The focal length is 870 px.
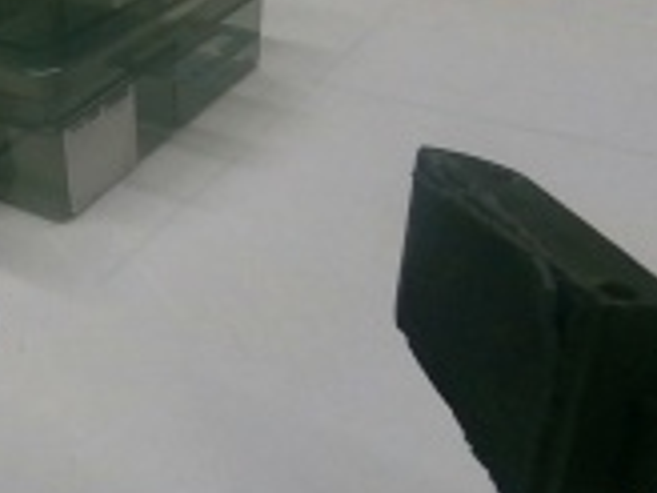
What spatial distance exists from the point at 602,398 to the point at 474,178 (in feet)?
0.093

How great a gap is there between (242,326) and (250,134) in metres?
0.096

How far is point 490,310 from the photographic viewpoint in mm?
92

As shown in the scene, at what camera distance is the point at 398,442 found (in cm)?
19.5

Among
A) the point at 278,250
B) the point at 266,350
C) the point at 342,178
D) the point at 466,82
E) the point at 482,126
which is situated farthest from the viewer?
the point at 466,82

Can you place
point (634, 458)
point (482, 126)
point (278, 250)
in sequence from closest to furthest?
1. point (634, 458)
2. point (278, 250)
3. point (482, 126)

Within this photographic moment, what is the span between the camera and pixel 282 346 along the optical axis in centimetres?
21.5

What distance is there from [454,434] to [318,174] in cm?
10.5

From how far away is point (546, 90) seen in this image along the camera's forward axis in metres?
0.333

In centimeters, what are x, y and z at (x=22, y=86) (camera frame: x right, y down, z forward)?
(-8.0, -4.2, 21.8)

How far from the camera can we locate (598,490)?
86mm

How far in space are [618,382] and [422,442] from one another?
11.8 cm

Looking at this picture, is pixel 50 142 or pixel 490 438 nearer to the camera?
pixel 490 438

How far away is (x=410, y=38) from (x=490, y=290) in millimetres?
288

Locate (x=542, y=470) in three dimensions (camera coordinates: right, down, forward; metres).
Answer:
(0.019, 0.020, 0.087)

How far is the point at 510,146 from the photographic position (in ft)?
0.979

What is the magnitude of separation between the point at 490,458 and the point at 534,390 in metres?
0.012

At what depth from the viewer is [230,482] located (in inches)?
7.15

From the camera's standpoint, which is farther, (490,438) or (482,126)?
(482,126)

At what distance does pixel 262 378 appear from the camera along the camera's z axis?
0.674ft

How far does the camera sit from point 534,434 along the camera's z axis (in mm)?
86

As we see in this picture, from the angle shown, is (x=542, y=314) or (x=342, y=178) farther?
(x=342, y=178)

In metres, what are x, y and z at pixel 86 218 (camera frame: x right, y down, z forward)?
(-0.071, -0.008, 0.250)
